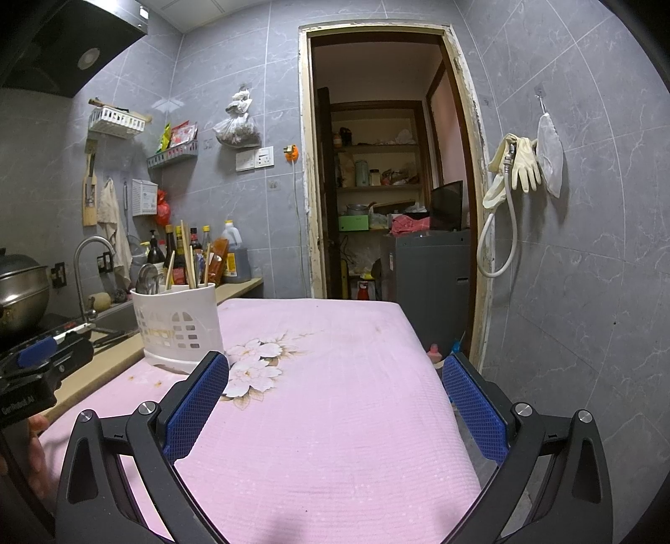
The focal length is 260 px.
Operator: Is point <472, 191> located more distant from the camera compared to point <376, 258>? (Y/N)
Robot: N.
Operator: the depth at point <243, 442>? Reply in plain English.
Robot: 21 centimeters.
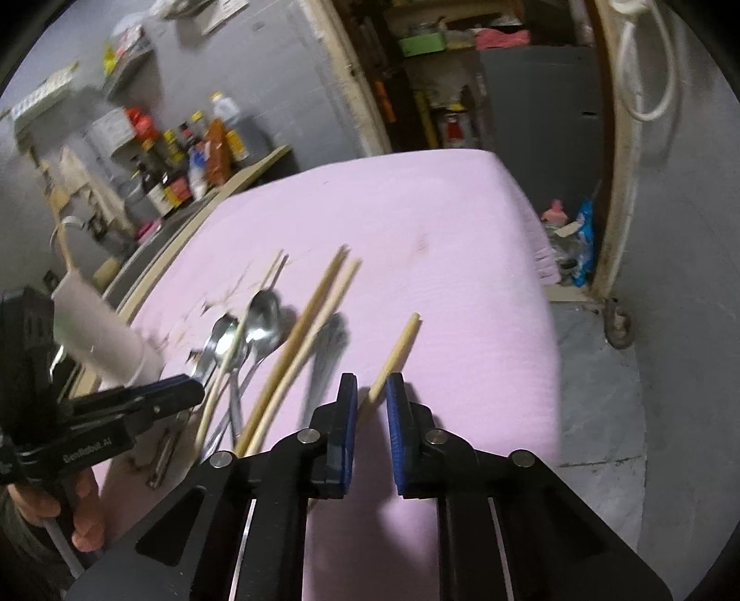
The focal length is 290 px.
Operator: Is point <606, 286> located more distant from the camera compared to point <290, 93>? (Y/N)
Robot: Y.
Operator: the depth at point <238, 235>? Reply in plain English.
Robot: 33 centimeters.
